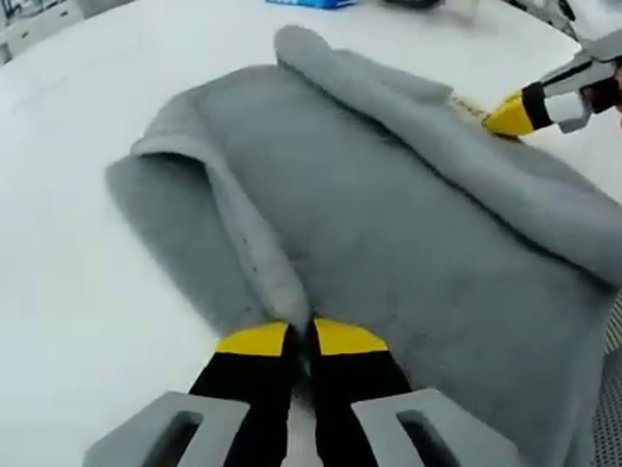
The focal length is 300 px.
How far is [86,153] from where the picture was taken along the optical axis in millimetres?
190

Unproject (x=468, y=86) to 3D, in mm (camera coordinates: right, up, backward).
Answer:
(179, 157, -268)

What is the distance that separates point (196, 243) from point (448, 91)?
0.24 meters

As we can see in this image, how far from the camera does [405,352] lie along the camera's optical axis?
116mm

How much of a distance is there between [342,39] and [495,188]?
28.4cm

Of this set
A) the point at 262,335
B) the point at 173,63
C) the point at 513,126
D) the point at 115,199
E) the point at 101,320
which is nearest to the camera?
the point at 262,335

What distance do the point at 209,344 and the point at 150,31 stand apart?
1.706 feet

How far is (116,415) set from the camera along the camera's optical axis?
0.10m

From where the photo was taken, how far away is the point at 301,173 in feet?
0.54

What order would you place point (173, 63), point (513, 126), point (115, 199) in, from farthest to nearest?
point (173, 63), point (513, 126), point (115, 199)

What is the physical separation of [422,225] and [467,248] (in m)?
0.03

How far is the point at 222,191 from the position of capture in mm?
135

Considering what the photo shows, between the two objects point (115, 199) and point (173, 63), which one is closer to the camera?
point (115, 199)

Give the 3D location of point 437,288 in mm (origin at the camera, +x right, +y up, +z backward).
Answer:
(59, -27, -129)

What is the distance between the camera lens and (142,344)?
0.12 meters

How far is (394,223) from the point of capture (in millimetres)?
147

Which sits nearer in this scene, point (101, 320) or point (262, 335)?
point (262, 335)

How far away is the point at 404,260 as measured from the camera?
13.7cm

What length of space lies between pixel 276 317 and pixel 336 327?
0.03 meters

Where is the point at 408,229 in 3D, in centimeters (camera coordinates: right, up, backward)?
(4.9, 0.1, -14.5)

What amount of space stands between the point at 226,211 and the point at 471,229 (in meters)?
0.13

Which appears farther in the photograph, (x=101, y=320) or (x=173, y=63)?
(x=173, y=63)

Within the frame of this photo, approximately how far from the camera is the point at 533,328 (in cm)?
11.3
